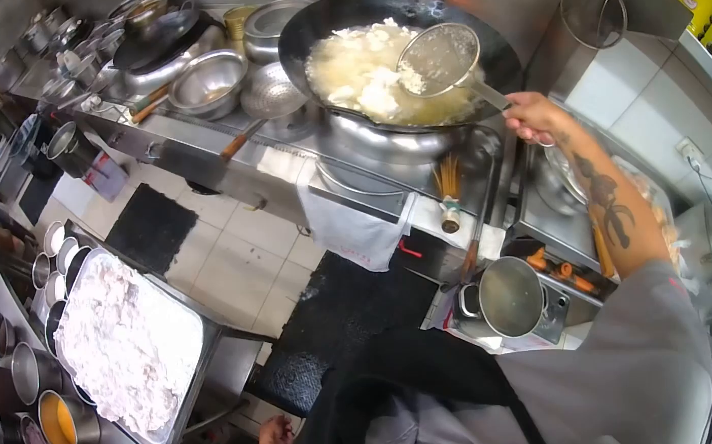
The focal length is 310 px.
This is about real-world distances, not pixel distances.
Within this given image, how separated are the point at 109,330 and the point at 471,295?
1.018 meters

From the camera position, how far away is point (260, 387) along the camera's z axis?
1.265 m

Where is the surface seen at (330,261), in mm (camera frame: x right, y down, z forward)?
(-130, 198, 1572)

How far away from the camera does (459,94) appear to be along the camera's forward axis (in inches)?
31.50

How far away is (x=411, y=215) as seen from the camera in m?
0.799

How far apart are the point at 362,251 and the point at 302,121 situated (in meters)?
0.501

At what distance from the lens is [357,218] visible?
0.901 metres

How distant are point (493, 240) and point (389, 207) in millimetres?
295

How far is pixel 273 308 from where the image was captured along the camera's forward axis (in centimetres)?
144.3

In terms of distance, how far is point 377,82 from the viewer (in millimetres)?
743

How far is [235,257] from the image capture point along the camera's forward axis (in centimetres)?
156.4

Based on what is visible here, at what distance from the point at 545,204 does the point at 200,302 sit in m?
1.593

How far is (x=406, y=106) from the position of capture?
0.761 metres

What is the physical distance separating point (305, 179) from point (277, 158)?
0.376 feet

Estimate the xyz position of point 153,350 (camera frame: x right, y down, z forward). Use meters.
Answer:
(-0.438, 0.269, 0.523)

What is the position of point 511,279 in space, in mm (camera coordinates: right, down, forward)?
(549, 196, 986)

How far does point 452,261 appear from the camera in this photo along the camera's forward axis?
4.810 ft
